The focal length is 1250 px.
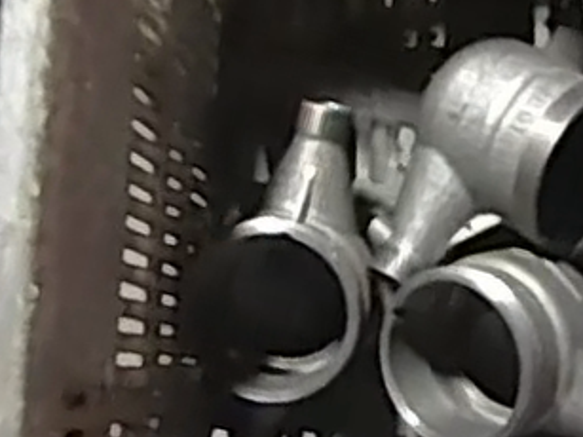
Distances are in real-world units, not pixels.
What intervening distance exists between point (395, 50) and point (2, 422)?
0.35 m

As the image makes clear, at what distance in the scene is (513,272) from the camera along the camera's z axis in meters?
0.54

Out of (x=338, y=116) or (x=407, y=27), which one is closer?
(x=338, y=116)

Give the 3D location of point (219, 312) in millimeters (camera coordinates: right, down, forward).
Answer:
(-33, 44, 587)

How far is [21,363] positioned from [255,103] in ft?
0.97

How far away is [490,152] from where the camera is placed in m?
0.54

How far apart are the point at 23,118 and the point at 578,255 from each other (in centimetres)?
27.8

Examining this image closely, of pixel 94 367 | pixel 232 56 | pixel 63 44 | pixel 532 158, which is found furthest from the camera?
pixel 232 56

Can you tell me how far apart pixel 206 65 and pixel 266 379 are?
0.523 ft

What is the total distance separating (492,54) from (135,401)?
0.22 metres

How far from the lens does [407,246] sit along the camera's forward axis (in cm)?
56.3

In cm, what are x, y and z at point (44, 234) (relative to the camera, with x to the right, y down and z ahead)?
(-7.4, 0.5, 38.2)

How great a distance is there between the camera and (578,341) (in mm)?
536

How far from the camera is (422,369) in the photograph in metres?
0.57

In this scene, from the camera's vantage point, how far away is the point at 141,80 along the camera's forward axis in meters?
0.51

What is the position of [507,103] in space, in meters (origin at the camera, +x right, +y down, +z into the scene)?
(0.095, -0.050, 0.539)

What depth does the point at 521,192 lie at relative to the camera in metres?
0.53

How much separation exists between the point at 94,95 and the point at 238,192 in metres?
0.23

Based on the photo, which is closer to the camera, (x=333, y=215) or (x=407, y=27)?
(x=333, y=215)

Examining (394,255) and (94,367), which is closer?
(94,367)

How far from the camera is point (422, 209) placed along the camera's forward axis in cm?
56.2

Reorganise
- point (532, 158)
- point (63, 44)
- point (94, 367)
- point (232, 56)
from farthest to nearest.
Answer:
point (232, 56) > point (532, 158) > point (94, 367) > point (63, 44)

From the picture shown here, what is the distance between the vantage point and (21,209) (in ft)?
1.24
